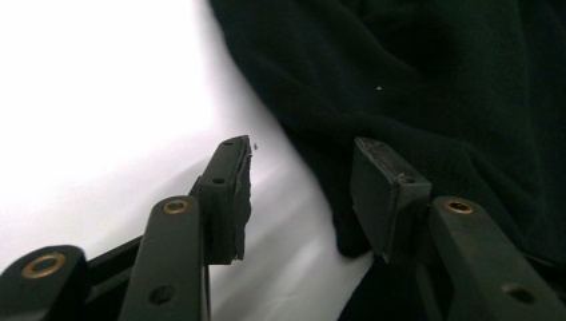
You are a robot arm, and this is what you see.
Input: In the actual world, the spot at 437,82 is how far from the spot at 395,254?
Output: 5 in
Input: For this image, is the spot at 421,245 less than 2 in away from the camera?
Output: Nope
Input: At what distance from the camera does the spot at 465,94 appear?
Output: 6 in
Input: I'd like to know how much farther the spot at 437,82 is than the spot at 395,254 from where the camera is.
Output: 3 in
